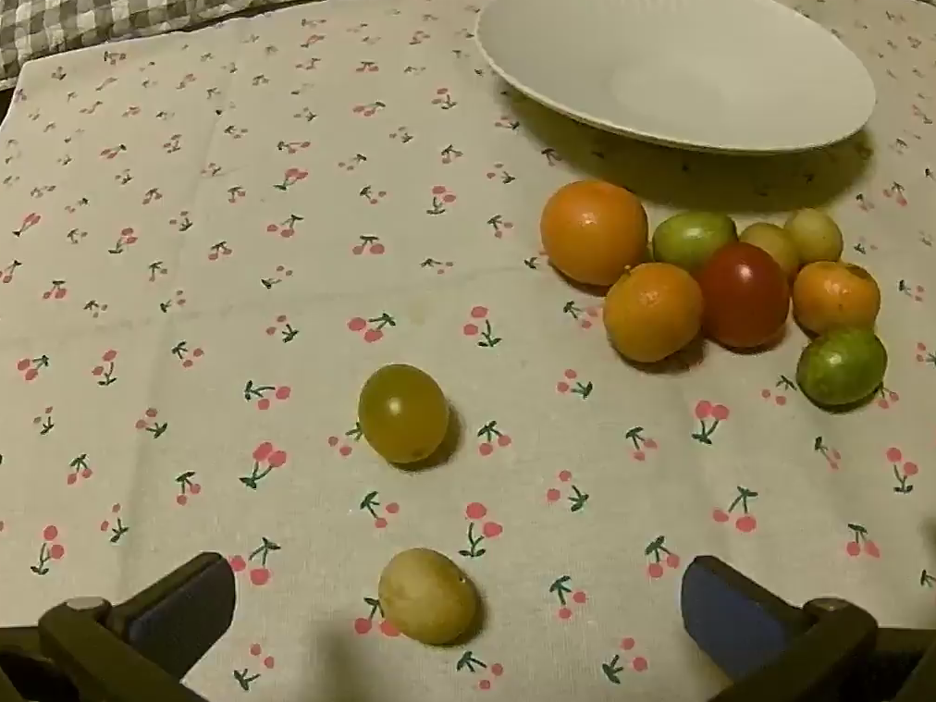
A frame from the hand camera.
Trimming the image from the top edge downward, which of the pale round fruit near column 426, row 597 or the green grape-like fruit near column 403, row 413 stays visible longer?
The pale round fruit
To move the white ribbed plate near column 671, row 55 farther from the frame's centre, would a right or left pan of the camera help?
Left
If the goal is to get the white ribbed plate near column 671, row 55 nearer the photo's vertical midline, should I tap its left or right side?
Right
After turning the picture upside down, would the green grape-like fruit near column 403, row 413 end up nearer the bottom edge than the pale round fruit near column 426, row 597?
Yes
